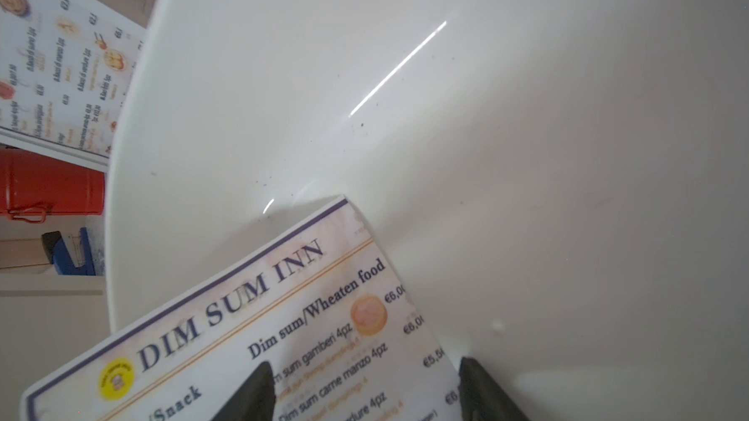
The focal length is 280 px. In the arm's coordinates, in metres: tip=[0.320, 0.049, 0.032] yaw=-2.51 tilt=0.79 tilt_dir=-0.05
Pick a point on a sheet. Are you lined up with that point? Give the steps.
Sheet: at (244, 318)
Spot straight below the gripper: (388, 365)
Offset right in the picture ≈ -0.049 m
Offset up in the picture ≈ 0.013 m
Picture right, in the arm's axes = (cos(yaw), sin(yaw)) = (cos(-2.51), sin(-2.51)) = (-0.807, -0.590)
Picture up, in the arm's axes = (-sin(yaw), cos(yaw)) = (0.590, -0.807)
Move = offset right × picture right + offset up × picture up = -0.049 × (-0.807, -0.590) + 0.013 × (0.590, -0.807) = (0.047, 0.018) m
Goal = tip + move = (0.320, 0.049) + (0.047, 0.018) = (0.367, 0.067) m
Distance to move = √(0.047² + 0.018²) = 0.050 m
Lined up (within 0.02 m)? 0.050 ≥ 0.02, so no
